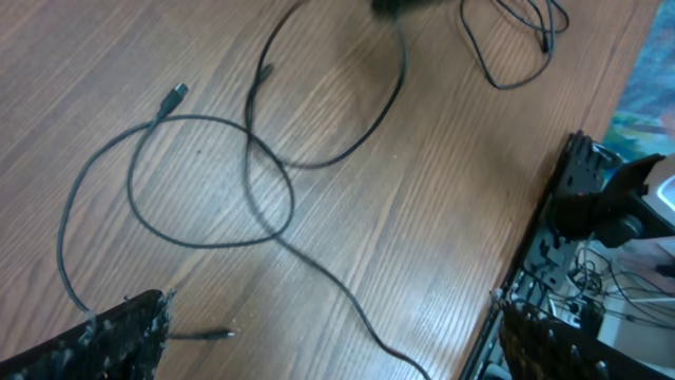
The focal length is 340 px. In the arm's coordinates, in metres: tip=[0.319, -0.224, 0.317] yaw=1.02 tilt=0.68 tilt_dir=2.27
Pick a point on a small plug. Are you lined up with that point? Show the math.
Small plug: pixel (174, 96)
Where the gripper would land, going straight down: (270, 266)
Gap right in the picture ≈ -0.121 m
Gap up in the picture ≈ 0.197 m
Picture right, in the arm's axes = (cos(yaw), sin(yaw)) = (cos(1.02), sin(1.02)) = (0.523, 0.852)
Picture up, in the arm's axes = (-sin(yaw), cos(yaw)) = (-0.852, 0.523)
Move = gap right · picture right + gap up · picture up = -0.121 · (0.523, 0.852) + 0.197 · (-0.852, 0.523) = (-0.231, 0.000) m
Goal = tip + move = (0.319, -0.224) + (-0.231, 0.000) = (0.088, -0.224) m
Distance to move = √((-0.231)² + 0.000²) = 0.231 m
Lined up (within 0.02 m)? 0.231 ≥ 0.02, so no
